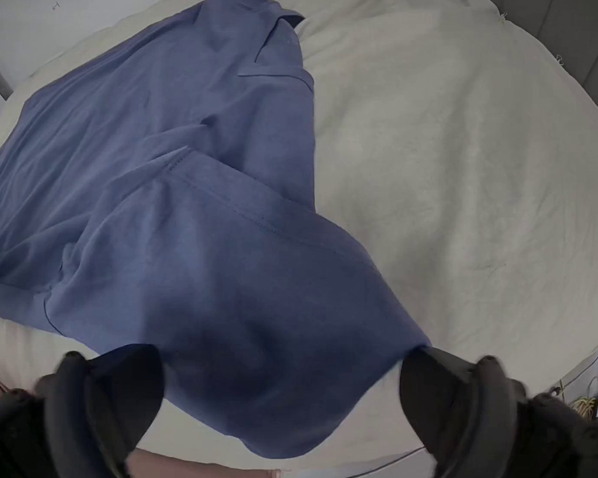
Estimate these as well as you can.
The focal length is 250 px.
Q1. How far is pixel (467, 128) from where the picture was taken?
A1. 16.1 centimetres.

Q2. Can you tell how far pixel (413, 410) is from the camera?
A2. 7.0 centimetres.

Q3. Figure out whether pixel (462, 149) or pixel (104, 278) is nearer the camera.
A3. Pixel (104, 278).

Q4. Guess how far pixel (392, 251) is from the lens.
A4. 12.9 centimetres.

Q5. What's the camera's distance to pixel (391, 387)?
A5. 10.7 centimetres.

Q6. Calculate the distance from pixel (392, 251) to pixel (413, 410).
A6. 8.2 centimetres.

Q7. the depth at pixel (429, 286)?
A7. 12.1 centimetres.

